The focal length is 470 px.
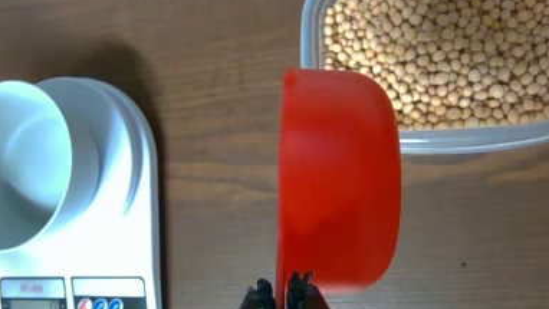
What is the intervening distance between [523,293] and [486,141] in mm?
115

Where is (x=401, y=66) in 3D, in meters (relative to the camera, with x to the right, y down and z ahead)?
(0.075, -0.051, 0.275)

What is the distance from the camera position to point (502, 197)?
0.303 metres

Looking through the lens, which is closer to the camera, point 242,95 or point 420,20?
point 420,20

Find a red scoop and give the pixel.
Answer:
[341, 181]

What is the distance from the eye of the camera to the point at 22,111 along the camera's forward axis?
1.163 ft

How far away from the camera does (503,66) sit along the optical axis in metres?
0.266

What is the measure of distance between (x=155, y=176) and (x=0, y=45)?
0.738 feet

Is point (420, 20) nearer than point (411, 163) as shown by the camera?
Yes

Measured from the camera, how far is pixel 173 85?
0.383 m

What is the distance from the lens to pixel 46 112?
35.6 centimetres

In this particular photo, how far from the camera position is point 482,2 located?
0.898ft

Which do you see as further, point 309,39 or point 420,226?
point 420,226

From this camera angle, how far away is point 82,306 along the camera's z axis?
0.363 meters

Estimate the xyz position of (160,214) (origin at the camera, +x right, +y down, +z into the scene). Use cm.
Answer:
(-9.2, 4.8, 37.3)

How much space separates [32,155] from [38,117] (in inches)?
1.24

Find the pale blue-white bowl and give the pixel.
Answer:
(7, 181)

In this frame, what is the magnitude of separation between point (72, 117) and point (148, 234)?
10.2 centimetres

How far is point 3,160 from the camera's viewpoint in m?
0.370
